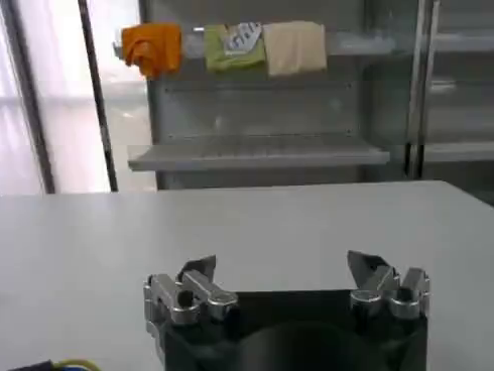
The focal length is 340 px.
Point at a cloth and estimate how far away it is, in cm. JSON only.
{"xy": [295, 38], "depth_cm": 104.8}
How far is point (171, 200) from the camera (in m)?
0.56
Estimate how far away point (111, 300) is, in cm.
30.2
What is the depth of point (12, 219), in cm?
49.5
